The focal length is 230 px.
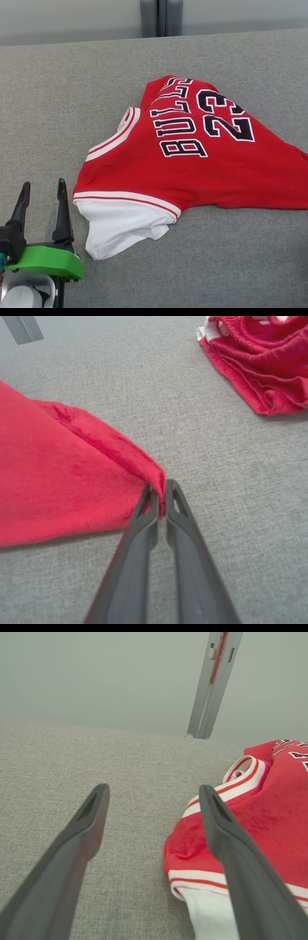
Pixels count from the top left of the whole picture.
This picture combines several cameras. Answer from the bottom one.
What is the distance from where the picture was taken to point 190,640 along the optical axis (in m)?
0.565

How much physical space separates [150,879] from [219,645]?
62.0 cm

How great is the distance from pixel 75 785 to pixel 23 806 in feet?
0.186

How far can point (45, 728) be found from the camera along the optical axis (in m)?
0.370

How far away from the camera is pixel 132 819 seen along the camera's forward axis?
0.221 metres

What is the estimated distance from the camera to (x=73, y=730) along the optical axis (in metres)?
0.375

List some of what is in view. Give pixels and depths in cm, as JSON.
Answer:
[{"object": "jersey", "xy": [303, 829], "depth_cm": 18.5}]

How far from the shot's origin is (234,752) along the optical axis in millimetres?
379

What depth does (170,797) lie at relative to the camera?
9.94 inches

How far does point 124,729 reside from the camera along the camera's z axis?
2.321 feet

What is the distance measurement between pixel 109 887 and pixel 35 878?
11.8cm

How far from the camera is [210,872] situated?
0.539 feet

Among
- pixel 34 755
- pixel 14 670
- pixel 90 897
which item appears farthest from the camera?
pixel 14 670

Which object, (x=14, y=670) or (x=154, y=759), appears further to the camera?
(x=14, y=670)

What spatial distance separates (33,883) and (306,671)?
792 millimetres

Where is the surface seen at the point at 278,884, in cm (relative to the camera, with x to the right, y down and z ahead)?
(3.4, 2.7, 6.2)

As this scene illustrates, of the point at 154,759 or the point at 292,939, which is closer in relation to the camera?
the point at 292,939

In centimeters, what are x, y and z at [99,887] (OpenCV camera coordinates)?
(-4.1, 7.6, 16.6)
